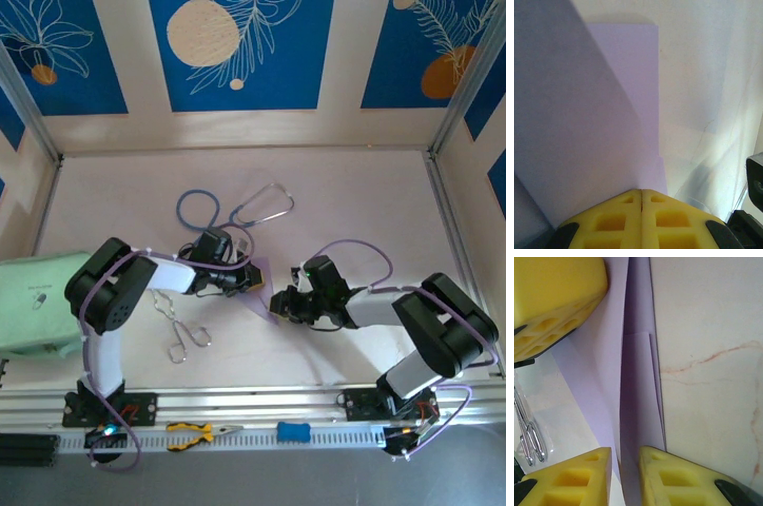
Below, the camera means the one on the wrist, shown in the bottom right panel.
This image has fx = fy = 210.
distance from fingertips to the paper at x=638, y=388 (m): 0.032
